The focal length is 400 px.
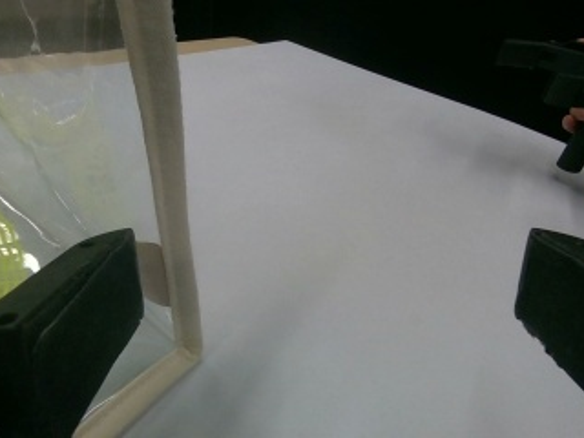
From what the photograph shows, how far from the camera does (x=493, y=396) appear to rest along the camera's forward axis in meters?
0.185

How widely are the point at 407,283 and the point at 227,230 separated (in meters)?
0.113

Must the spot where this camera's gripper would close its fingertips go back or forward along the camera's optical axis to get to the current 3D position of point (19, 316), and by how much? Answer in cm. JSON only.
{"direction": "back", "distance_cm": 6.1}

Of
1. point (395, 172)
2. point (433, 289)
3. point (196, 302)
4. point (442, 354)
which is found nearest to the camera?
point (196, 302)

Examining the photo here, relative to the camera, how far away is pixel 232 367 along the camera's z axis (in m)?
0.168

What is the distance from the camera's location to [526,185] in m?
0.396

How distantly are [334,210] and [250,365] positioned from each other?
5.61 inches

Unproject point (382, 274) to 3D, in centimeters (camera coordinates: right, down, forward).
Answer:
(5.4, 3.4, 23.9)

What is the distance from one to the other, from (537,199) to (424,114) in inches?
7.55

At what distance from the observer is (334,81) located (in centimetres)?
54.8

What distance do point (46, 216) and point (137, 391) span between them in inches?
5.01

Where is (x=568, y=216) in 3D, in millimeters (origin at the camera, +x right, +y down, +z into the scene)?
(253, -2, 361)

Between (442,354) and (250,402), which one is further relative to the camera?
(442,354)

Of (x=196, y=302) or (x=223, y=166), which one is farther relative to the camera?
(x=223, y=166)

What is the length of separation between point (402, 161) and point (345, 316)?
21.8 cm

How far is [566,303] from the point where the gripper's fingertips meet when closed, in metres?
0.058

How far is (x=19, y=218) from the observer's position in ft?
0.683

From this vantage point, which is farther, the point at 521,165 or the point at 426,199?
the point at 521,165

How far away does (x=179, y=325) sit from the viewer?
0.151 meters

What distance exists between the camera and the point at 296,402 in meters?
0.161

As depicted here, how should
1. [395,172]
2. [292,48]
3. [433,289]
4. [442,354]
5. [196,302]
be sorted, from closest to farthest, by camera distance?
1. [196,302]
2. [442,354]
3. [433,289]
4. [395,172]
5. [292,48]

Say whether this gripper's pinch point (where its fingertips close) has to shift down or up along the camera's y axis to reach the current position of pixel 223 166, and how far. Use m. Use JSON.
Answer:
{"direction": "up", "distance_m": 0.046}

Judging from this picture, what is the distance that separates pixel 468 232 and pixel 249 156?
0.593 feet

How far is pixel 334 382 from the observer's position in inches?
6.79

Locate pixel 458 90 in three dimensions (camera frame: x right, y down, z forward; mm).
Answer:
(373, -288, 883)

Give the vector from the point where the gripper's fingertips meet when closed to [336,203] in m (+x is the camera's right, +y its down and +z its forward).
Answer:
(0.024, -0.018, 0.181)

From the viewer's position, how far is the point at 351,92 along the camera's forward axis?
52.1 cm
